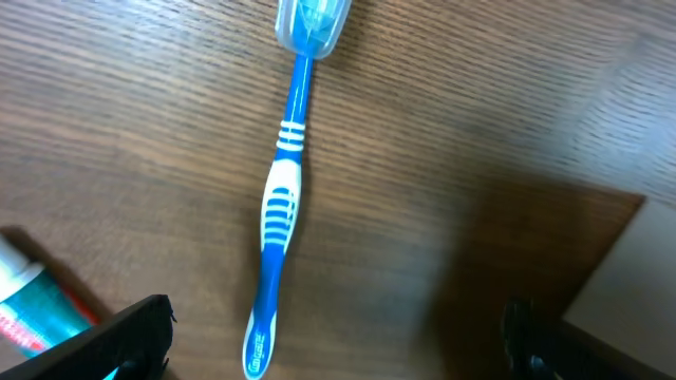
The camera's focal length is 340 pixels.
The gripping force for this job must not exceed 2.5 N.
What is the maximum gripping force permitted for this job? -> The maximum permitted gripping force is 2.5 N.
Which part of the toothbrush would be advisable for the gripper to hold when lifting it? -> The middle of the handle.
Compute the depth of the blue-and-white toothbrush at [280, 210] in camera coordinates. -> 12.0 cm.
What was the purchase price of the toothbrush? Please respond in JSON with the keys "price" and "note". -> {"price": null, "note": "The price cannot be determined from the photo."}
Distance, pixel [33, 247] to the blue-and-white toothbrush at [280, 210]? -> 10.1 cm.
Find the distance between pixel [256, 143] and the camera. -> 12.3 cm.
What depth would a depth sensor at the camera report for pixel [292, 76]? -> 11.1 cm.
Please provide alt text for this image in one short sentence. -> A capped toothbrush lies on a brown wooden surface between the dark fingers of a gripper.
